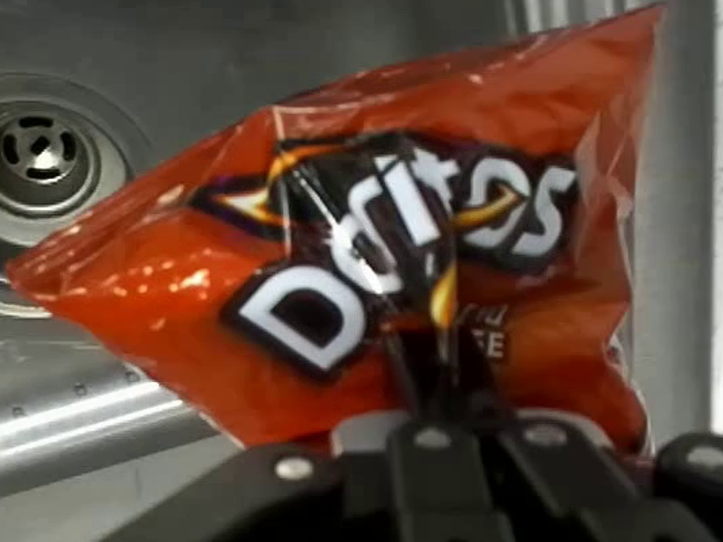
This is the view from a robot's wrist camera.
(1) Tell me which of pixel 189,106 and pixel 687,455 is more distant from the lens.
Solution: pixel 189,106
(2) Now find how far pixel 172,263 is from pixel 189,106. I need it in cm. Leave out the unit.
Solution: 26.5
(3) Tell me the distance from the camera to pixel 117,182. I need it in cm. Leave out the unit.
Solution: 42.8
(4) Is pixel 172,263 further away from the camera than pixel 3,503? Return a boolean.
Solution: False
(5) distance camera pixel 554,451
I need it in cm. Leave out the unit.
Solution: 12.4
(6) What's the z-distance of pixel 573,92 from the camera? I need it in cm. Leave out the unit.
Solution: 15.3
